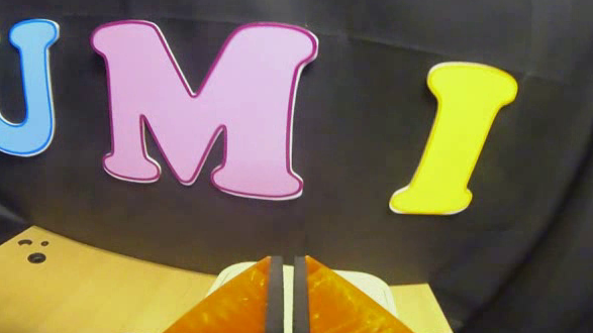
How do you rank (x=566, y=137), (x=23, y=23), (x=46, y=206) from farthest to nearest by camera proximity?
1. (x=46, y=206)
2. (x=566, y=137)
3. (x=23, y=23)

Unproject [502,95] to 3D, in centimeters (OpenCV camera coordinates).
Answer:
(32.4, -11.3, 42.1)

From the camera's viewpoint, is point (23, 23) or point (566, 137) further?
point (566, 137)

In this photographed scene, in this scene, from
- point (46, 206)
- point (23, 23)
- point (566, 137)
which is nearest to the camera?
point (23, 23)

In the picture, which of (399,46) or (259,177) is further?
(259,177)

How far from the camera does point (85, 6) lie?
365 mm

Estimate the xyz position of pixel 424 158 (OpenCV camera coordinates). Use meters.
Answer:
(0.200, -0.009, 0.479)

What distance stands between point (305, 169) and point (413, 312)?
460 millimetres

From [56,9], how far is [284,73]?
41.1 centimetres

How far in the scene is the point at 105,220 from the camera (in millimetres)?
610

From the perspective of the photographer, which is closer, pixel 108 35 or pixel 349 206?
pixel 108 35

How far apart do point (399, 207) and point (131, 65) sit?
1.635 ft

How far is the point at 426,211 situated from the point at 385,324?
0.497 metres

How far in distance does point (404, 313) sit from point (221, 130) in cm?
57.3

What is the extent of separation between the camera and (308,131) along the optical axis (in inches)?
18.22

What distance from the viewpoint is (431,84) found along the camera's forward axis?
1.377ft

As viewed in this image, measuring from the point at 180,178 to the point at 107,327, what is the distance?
396 millimetres

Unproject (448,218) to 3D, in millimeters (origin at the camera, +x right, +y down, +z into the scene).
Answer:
(277, 117, 547)

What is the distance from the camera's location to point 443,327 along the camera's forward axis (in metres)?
0.557

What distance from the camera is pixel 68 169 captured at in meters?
0.516

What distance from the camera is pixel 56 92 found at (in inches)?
16.97

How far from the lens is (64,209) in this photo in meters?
0.604

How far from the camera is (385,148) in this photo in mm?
475
